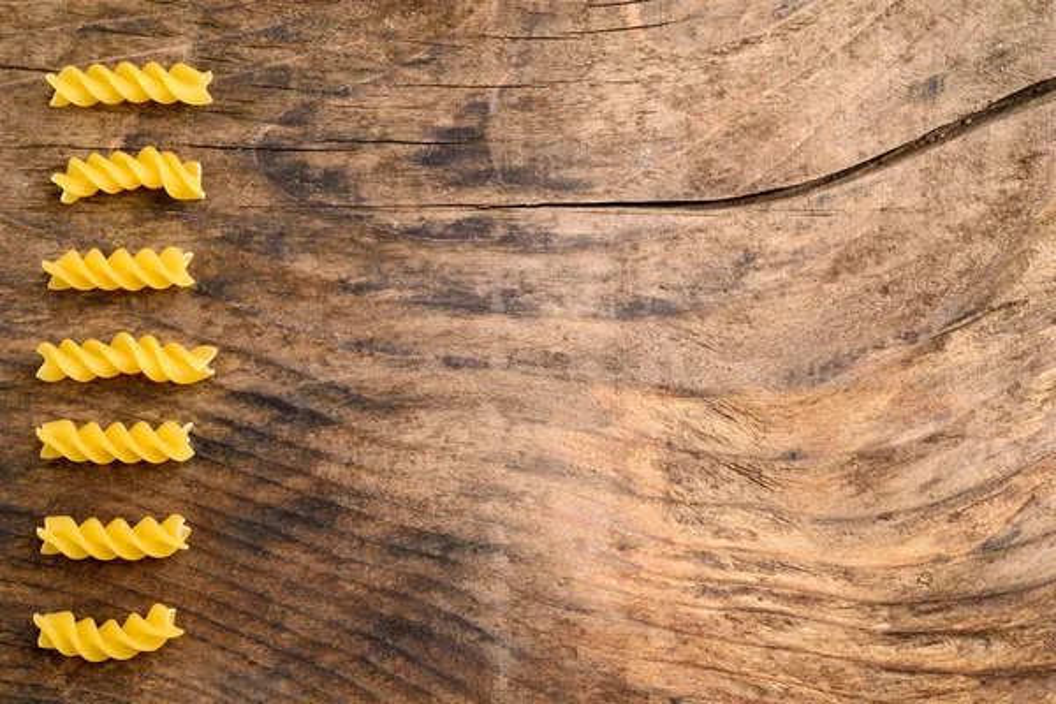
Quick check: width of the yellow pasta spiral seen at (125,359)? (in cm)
around 1.0 cm
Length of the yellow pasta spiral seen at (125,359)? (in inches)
around 1.6 in
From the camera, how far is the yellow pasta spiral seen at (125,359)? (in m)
around 0.418 m
